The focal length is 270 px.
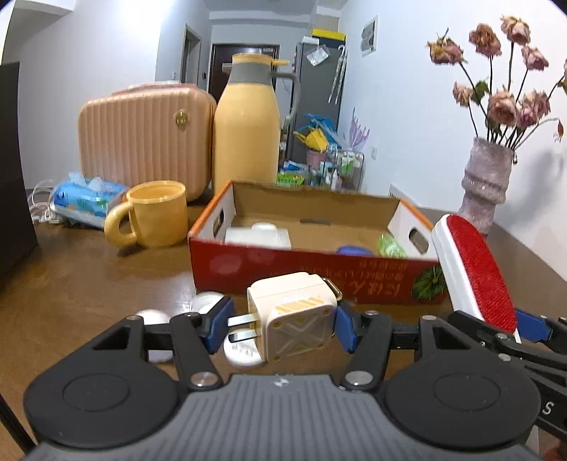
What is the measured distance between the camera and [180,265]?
0.335m

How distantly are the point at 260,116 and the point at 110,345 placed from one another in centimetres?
46.4

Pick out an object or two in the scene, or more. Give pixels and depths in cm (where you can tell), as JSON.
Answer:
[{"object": "beige case", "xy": [145, 138], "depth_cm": 43.6}, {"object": "red cardboard box", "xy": [312, 270]}, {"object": "yellow mug", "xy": [152, 215], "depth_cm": 33.9}, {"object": "yellow jug", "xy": [246, 124], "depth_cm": 45.4}, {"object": "tissue pack", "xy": [85, 202], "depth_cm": 36.3}, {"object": "cream plug adapter", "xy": [292, 316], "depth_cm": 12.1}]

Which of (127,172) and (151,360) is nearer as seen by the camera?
(151,360)

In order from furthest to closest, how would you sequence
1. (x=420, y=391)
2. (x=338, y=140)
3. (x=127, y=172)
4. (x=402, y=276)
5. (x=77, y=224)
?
(x=338, y=140), (x=127, y=172), (x=77, y=224), (x=402, y=276), (x=420, y=391)

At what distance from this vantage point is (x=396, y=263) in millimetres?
267

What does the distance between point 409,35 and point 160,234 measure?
173.2 centimetres

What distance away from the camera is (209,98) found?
0.474m

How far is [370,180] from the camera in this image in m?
1.862

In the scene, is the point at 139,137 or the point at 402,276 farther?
the point at 139,137

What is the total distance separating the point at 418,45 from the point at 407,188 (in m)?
0.865

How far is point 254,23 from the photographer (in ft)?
11.154

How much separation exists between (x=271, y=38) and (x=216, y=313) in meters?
4.846

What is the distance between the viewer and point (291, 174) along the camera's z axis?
2.781 meters

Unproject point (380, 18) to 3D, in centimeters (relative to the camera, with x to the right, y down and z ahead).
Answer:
(77.4, -172.6, 145.4)

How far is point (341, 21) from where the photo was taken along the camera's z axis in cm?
250.1

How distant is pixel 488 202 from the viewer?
0.514 meters

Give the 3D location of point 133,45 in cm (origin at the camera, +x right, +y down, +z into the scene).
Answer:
(-151.0, -194.5, 183.9)
